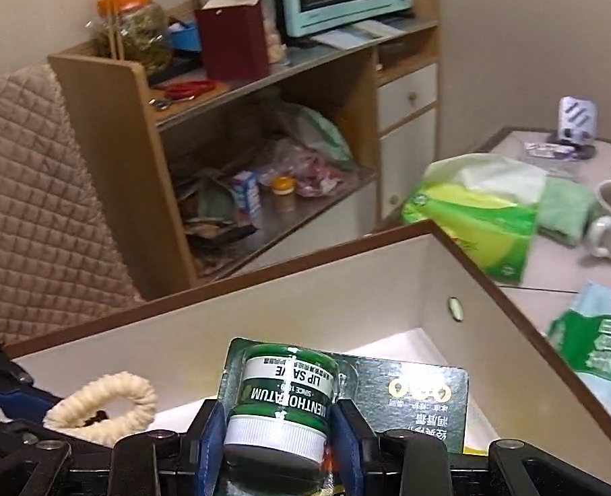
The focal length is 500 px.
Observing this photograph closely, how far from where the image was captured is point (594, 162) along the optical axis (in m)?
0.675

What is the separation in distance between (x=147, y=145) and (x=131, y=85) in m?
0.105

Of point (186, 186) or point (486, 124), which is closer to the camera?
point (186, 186)

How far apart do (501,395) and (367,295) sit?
0.427 ft

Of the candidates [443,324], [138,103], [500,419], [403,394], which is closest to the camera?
[403,394]

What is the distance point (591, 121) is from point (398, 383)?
699 millimetres

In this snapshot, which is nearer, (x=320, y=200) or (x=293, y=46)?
(x=293, y=46)

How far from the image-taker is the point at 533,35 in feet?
3.610

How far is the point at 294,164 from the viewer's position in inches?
46.04

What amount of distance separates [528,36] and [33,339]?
126.1 centimetres

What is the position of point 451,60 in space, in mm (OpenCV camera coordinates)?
(412, -534, 1313)

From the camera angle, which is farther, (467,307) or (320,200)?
(320,200)

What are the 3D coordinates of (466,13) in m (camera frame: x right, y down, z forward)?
(0.432, -0.632, 1.193)

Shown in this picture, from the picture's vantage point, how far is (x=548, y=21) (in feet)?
3.455

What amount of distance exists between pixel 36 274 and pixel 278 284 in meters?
0.671

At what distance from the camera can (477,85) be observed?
4.256ft

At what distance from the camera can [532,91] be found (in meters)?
1.187

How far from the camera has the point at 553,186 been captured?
57.7cm

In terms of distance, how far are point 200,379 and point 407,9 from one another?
3.943ft

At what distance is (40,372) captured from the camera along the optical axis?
317 mm

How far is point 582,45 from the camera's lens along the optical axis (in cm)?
102.4

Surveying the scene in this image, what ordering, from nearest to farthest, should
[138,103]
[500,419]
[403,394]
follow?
[403,394] < [500,419] < [138,103]

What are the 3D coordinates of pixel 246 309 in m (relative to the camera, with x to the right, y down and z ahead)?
(-0.042, 0.044, 0.357)
